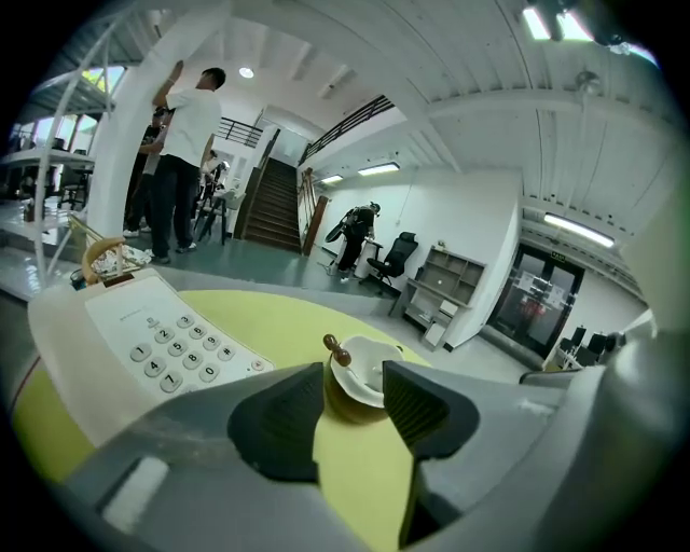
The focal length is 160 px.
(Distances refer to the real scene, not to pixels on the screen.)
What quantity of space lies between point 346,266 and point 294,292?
1.56 metres

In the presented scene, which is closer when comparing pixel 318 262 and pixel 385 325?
pixel 385 325

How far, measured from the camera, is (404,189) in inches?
113.63

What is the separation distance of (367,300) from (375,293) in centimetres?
30.6

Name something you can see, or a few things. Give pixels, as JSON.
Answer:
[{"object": "cup", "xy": [361, 377]}]

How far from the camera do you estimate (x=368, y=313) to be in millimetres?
2239

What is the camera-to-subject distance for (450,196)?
7.190 ft

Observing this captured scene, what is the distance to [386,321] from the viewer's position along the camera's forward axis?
2.24 meters

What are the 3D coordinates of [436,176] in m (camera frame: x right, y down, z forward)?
(1.534, -1.791, 2.382)

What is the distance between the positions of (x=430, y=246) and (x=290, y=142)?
6890mm

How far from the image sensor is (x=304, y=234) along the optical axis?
3.45 meters

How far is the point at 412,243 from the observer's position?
2.54 m

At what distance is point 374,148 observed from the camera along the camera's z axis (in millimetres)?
2595

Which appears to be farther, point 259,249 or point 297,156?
point 297,156

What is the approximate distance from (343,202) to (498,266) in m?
3.97

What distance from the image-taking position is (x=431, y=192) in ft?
8.00

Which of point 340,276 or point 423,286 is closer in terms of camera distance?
point 423,286

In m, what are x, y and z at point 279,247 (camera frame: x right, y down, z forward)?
(-1.311, -0.589, 2.943)
